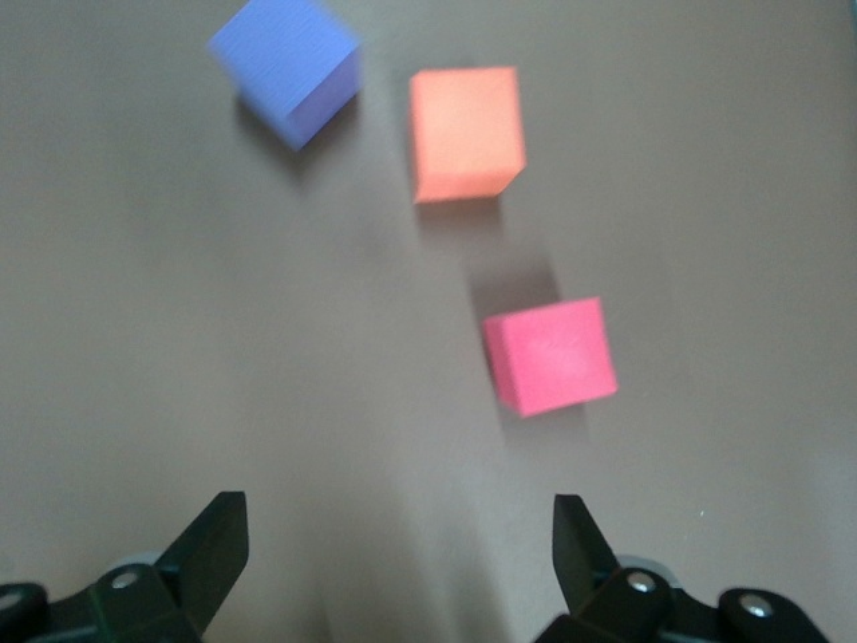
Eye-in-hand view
Q1. In the camera image, which side of the gripper is the red block near (549, 351) on: left or right?
[A] right
[B] left
A1. [A] right

Q2. are your jaws right of the orange block near (465, 110)?
[A] No
[B] Yes
A2. [A] No

Q3. Should the gripper translate right or left in the image frame to increase separation from the purple block near (289, 56)?
[A] right
[B] left
A3. [A] right

Q4. To land on the red block near (549, 351), should the purple block near (289, 56) move up or down on screen?
[A] up
[B] down
A4. [B] down

